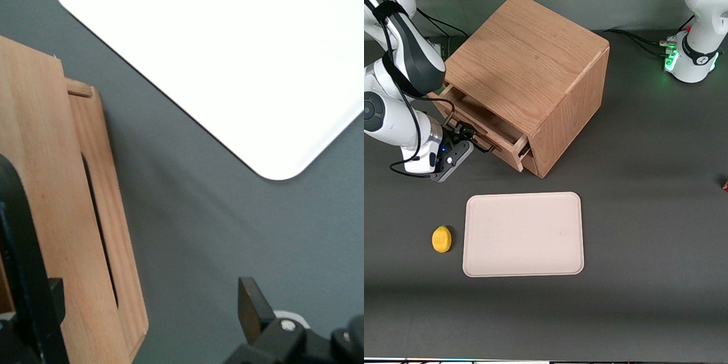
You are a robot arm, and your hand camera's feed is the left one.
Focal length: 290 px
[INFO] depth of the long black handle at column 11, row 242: 9.8 cm
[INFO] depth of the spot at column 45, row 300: 11.1 cm
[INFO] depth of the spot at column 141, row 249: 40.2 cm
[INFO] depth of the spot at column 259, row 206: 35.3 cm
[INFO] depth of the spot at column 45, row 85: 20.6 cm
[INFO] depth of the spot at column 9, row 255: 9.8 cm
